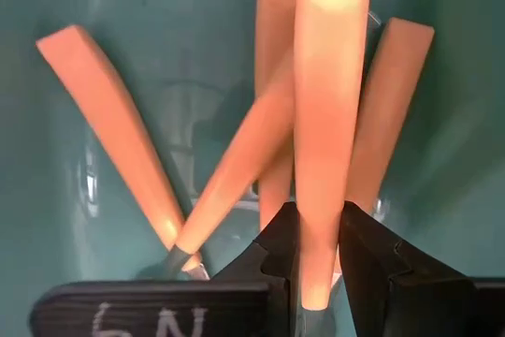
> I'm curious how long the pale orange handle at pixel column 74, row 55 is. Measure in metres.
0.09 metres
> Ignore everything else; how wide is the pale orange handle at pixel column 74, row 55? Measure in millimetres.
18 millimetres
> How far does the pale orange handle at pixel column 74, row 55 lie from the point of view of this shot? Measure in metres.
0.11 metres
